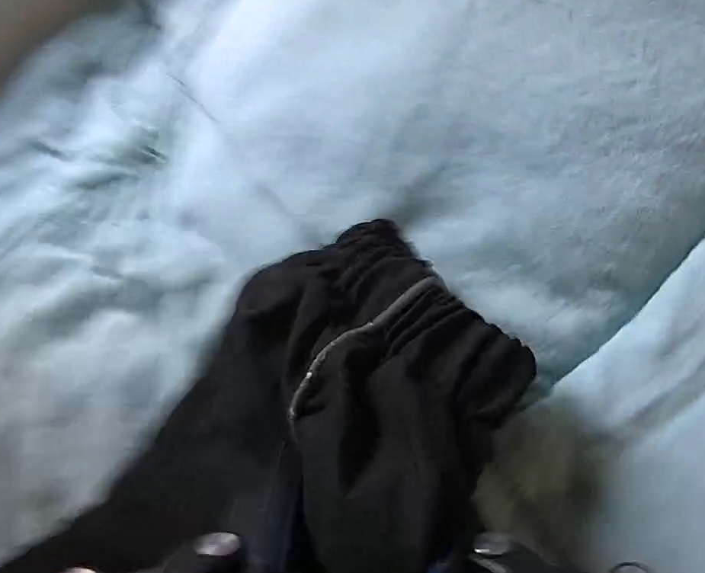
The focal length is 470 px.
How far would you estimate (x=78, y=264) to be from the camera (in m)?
0.253

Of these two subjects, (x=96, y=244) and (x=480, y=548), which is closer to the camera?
(x=480, y=548)

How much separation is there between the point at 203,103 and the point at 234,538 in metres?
0.229

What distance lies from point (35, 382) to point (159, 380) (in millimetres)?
105

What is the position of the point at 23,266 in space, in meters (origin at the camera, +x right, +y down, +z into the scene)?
(-0.235, -0.021, 0.277)

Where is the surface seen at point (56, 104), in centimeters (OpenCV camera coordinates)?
(-29.5, -19.2, 38.0)

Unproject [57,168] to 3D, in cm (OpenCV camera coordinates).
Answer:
(-24.2, -10.4, 32.6)

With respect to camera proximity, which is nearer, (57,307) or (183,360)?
(183,360)

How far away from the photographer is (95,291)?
0.763ft

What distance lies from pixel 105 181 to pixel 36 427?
170 millimetres

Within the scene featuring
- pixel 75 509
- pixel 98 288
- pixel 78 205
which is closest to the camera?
pixel 75 509

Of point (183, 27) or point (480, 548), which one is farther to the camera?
point (183, 27)

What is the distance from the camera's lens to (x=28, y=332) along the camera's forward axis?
241mm

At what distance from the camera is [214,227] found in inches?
7.89

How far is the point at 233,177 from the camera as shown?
202mm

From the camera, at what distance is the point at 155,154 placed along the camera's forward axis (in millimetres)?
267

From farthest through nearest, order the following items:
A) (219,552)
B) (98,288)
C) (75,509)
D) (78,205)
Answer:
(78,205) > (98,288) > (75,509) > (219,552)

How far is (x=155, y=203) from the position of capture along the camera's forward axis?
0.237 meters

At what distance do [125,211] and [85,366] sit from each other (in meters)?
0.096

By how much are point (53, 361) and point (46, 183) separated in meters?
0.183

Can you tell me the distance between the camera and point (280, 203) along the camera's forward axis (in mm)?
182

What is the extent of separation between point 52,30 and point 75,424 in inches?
18.98

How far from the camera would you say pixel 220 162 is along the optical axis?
21.1 centimetres
